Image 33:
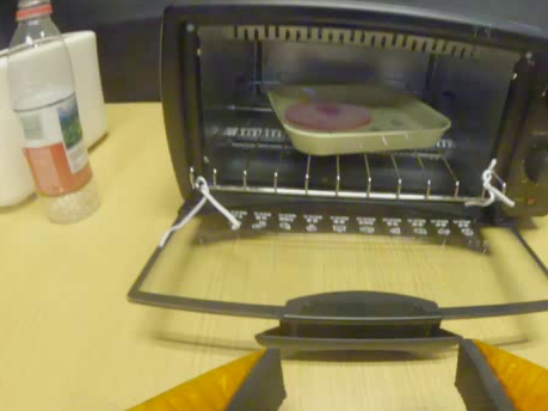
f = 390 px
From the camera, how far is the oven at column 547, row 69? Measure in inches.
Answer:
It's 8.5 inches away.
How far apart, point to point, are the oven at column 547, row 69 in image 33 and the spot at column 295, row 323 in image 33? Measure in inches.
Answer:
Close to 10.8 inches.
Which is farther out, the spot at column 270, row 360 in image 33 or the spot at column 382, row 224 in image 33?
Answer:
The spot at column 382, row 224 in image 33.
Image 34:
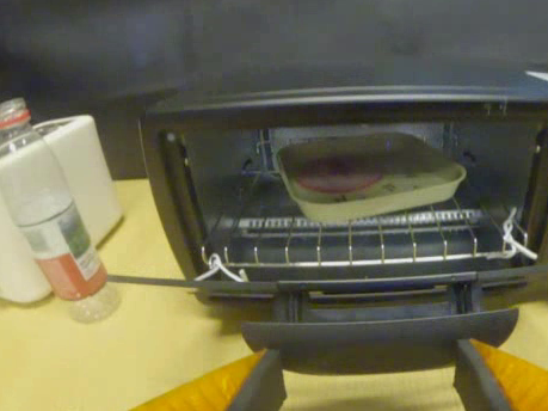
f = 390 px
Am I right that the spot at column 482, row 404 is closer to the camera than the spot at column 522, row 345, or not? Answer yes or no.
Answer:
Yes
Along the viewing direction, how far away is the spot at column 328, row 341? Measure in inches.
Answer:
Maybe 5.9 inches.
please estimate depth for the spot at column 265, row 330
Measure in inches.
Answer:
About 6.1 inches from the camera.
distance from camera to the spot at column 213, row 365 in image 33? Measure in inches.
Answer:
8.9 inches from the camera.
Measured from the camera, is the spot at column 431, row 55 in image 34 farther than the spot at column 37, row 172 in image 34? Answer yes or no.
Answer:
Yes
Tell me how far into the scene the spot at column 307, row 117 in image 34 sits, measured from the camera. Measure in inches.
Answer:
I'd say 8.5 inches.
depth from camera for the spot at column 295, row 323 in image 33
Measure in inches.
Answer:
It's about 8.4 inches away.
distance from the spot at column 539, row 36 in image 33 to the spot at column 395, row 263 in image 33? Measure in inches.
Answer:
It's about 9.3 inches.
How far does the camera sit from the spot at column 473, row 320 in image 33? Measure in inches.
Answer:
Depth: 9.3 inches.
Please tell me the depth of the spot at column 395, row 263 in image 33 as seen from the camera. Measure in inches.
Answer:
I'd estimate 11.6 inches.
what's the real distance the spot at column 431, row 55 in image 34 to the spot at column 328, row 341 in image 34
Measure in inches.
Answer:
Just about 19.5 inches.
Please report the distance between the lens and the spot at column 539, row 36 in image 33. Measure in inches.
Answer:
Looks like 8.0 inches.
